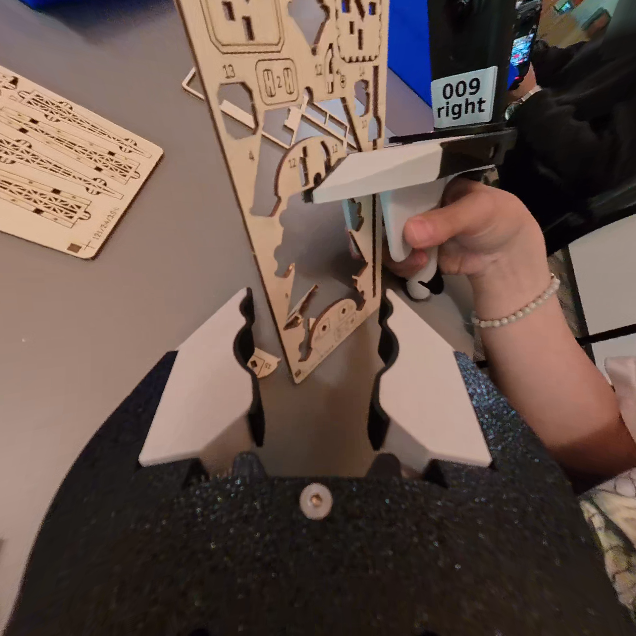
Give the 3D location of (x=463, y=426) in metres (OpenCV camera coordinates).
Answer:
(0.037, 0.028, 0.068)

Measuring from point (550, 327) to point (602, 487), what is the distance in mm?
118

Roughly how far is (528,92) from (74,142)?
0.896 meters

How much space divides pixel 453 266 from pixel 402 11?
40.5 centimetres

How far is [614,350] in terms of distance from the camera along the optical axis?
203.4cm

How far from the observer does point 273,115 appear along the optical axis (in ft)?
0.779

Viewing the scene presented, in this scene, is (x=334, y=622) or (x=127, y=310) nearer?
(x=334, y=622)

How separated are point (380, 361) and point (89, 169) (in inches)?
8.26

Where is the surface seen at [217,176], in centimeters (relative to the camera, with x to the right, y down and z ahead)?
(-7.0, -9.8, 18.5)

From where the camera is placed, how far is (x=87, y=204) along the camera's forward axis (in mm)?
137

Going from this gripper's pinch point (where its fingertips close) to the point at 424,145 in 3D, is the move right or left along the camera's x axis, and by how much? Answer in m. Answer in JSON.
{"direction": "right", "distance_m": 0.048}

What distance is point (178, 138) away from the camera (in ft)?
0.596

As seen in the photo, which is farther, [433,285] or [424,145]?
[433,285]

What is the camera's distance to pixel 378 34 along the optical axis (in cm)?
10.6

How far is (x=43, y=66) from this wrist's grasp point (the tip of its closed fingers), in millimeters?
206

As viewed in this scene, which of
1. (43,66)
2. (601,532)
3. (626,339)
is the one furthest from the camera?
(626,339)

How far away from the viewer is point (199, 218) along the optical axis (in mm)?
168

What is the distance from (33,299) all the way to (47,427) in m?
0.055

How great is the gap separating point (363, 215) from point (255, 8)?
0.089m

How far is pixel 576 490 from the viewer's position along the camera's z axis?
0.259m

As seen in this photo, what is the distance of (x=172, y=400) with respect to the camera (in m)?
0.073

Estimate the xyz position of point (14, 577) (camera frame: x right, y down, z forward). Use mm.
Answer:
(-100, 86, 88)

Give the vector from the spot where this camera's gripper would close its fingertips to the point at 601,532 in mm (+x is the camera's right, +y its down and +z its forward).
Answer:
(187, 156, 23)

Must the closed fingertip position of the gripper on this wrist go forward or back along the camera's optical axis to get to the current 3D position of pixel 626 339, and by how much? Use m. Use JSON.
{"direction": "forward", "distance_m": 1.838}

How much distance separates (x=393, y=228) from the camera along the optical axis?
0.470 feet

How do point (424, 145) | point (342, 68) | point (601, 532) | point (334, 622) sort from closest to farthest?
1. point (334, 622)
2. point (342, 68)
3. point (424, 145)
4. point (601, 532)
